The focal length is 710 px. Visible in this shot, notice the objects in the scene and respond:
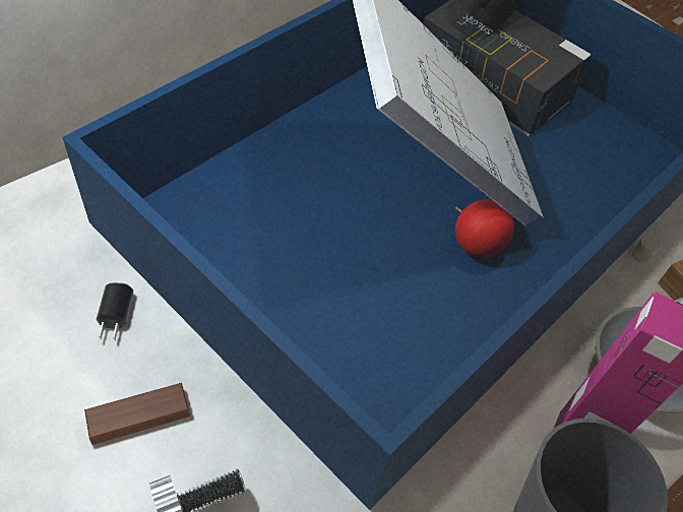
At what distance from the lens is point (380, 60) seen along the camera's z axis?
1.920 feet

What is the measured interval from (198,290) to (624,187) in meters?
0.511

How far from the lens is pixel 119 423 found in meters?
0.584

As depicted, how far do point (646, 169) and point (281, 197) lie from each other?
432mm

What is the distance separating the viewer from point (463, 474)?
0.598 metres

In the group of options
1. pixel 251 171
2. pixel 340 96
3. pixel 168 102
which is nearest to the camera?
pixel 168 102

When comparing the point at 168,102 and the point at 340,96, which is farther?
the point at 340,96

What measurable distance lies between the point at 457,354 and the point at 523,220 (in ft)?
0.524

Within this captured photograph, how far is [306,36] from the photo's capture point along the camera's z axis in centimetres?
77.7

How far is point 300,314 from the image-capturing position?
0.676 m

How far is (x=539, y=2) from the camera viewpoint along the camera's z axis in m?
0.894

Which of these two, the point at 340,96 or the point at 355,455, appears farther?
the point at 340,96

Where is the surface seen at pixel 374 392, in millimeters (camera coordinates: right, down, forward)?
(29, 122, 633)

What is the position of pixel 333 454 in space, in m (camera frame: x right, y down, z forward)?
(-0.006, 0.158, 0.562)

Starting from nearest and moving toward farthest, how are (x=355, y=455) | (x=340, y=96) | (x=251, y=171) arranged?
(x=355, y=455) < (x=251, y=171) < (x=340, y=96)

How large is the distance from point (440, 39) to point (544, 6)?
0.479ft

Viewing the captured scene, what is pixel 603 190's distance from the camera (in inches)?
31.85

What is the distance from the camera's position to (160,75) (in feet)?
3.267

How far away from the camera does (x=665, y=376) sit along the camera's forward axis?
483 mm

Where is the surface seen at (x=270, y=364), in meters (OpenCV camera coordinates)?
(-0.055, 0.085, 0.553)

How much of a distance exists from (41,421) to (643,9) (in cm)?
221.6

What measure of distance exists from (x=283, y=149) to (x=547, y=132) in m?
0.322
